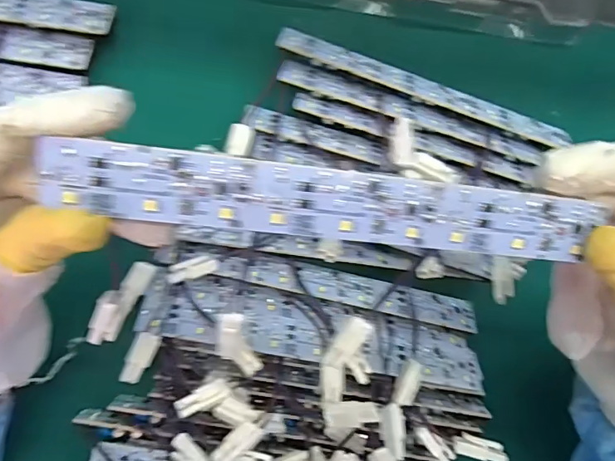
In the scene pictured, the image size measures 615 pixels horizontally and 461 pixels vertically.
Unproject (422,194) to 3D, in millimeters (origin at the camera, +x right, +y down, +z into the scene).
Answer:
(39, -12, 167)

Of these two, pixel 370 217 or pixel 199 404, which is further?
pixel 199 404

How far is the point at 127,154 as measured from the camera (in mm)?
149

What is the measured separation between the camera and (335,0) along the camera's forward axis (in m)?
0.307

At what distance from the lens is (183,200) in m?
0.156

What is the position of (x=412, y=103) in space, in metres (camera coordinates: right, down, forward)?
(0.065, -0.078, 0.303)

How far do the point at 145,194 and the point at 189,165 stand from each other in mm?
17

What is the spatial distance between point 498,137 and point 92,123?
0.242m

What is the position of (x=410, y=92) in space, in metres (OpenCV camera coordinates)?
(0.062, -0.083, 0.296)

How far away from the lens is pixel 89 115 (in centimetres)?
14.2

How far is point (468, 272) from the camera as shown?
290mm

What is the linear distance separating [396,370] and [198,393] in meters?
0.107

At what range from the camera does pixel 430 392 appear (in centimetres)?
30.0

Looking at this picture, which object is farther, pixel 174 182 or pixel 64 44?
pixel 64 44

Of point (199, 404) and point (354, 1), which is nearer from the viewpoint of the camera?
point (199, 404)

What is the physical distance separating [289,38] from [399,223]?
0.169 meters

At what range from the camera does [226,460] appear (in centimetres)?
21.5

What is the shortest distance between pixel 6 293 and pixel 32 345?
5.7 cm

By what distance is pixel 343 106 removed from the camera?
300 millimetres

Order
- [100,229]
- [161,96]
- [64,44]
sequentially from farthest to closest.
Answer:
[161,96] > [64,44] > [100,229]

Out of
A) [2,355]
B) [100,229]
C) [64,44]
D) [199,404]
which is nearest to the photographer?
[100,229]

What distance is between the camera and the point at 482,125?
304mm

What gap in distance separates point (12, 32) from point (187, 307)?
0.184 metres
